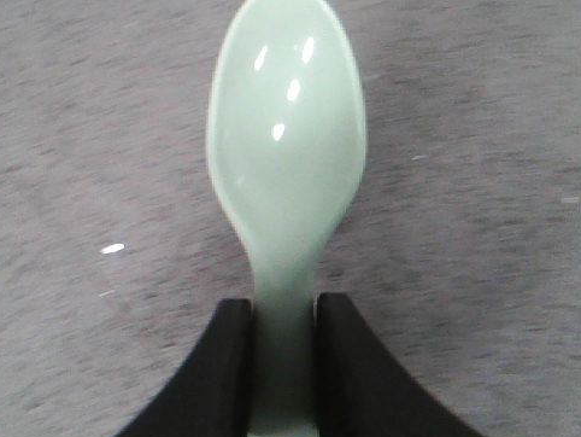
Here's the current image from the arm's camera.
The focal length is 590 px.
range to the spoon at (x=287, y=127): 13.2 centimeters
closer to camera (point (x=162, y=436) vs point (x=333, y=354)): point (x=162, y=436)
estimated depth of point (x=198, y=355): 9.4 centimeters
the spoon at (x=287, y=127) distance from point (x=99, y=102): 21.3 centimeters
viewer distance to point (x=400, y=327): 29.1 centimeters
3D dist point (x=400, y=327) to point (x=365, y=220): 5.5 centimeters
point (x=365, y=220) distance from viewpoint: 30.4 centimeters
